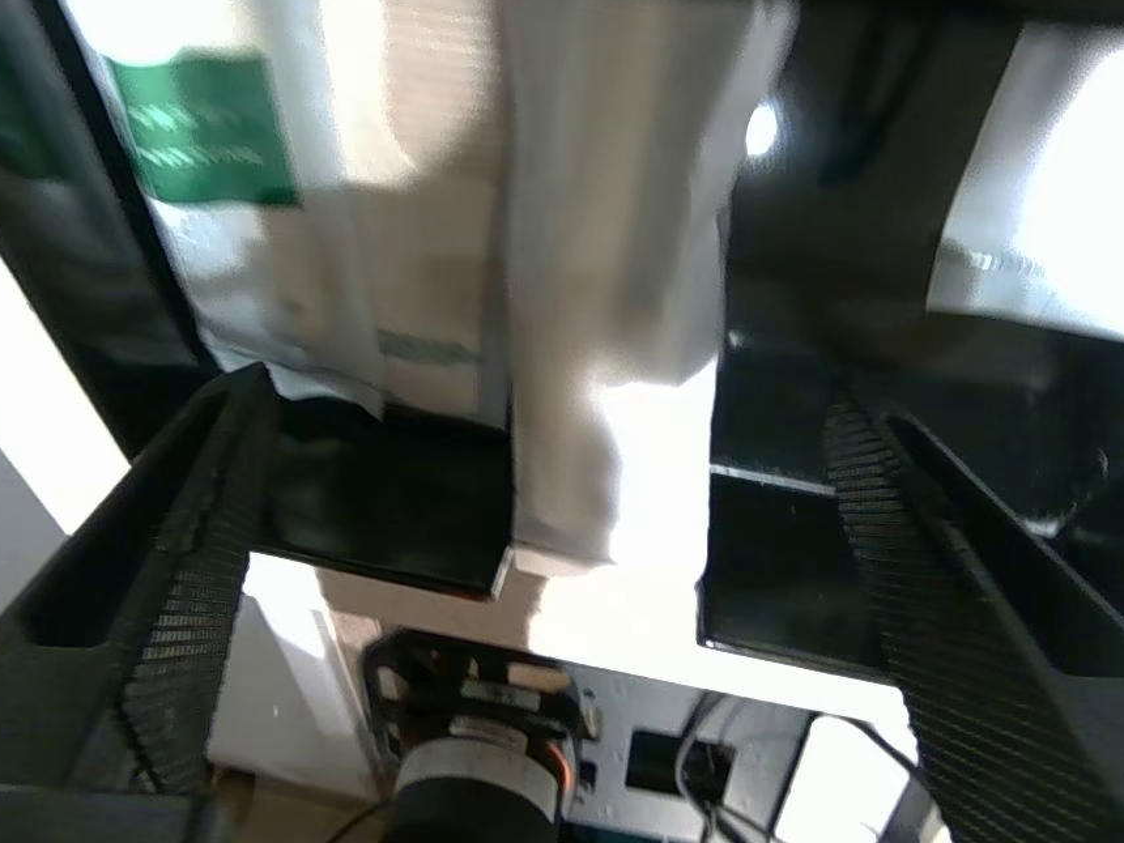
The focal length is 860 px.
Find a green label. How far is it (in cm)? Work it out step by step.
Pixel: (200, 130)
Opposite edges: (131, 138), (279, 123)
Apparent size = √((279 - 131)² + (138 - 123)²) = 149 px
Actual size ≈ 2.5 cm
Depth = focal length · actual size / apparent size = 860 · 2.5 / 149 = 14.4 cm
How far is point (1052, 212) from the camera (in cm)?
12.0
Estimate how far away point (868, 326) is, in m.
0.156
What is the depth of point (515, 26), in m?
0.114
